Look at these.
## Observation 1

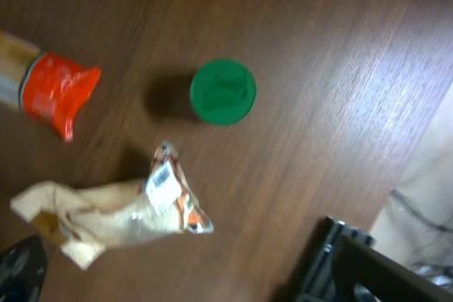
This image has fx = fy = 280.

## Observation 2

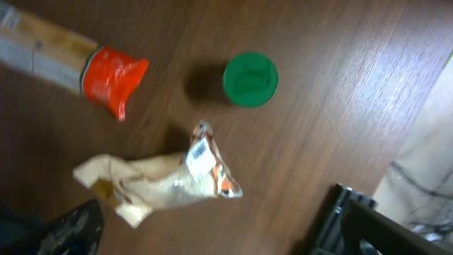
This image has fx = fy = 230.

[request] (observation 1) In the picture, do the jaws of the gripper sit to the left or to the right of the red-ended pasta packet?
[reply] right
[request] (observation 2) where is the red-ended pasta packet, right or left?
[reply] left
